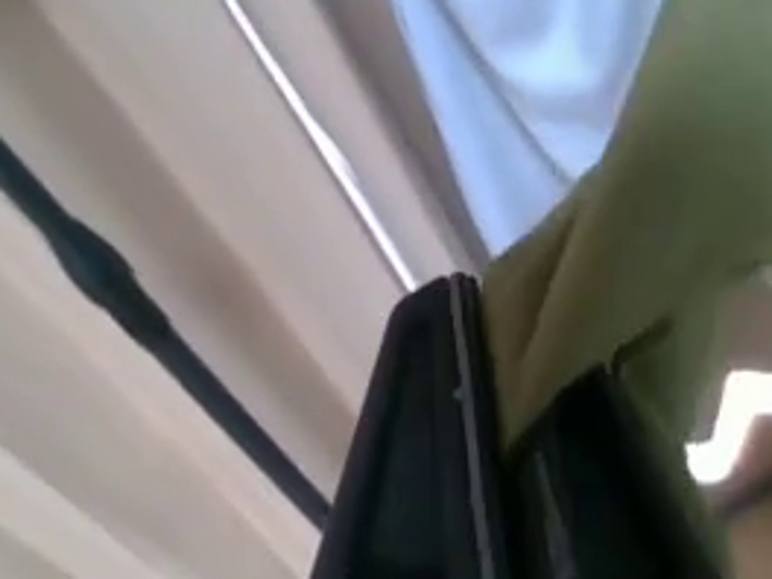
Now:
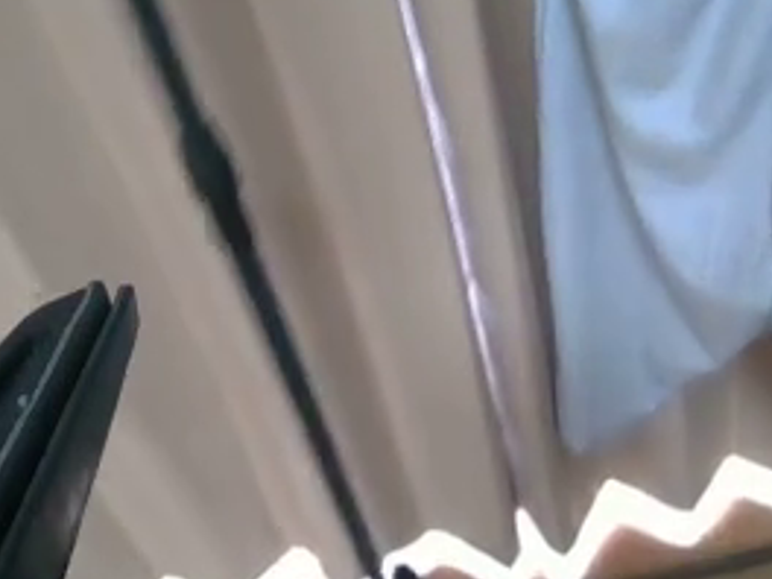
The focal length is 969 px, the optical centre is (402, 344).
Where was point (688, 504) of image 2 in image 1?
[707, 435]
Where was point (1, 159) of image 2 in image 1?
out of view
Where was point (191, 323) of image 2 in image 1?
[148, 418]
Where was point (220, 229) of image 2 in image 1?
[131, 326]
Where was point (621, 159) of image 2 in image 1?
[524, 118]
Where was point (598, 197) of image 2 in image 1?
[514, 163]
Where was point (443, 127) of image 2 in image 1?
[332, 143]
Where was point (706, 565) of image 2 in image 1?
[743, 489]
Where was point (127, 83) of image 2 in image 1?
out of view
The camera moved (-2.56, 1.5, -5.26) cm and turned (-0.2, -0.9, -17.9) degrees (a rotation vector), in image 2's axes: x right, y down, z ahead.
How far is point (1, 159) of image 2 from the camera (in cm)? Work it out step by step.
In image 1: out of view, so can't triangulate
Depth ≈ 84.0 cm
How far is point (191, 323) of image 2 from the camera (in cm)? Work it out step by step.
In image 1: (148, 418)
Lens distortion: small
With the camera's turn undone = (148, 418) rotated by (0.2, 0.9, 17.9) degrees = (154, 335)
Shift in x = 154 − 191 = -37 px
Pixels from centre = 154 − 402 = -248 px
Depth = (focal length × move right − pixels from centre × move ahead) / shift = (969 × (-2.56) − (-248) × (-5.26)) / (-37) = (-2480.64 − 1304.48) / (-37) = -3785.12 / (-37) = 102.3 cm
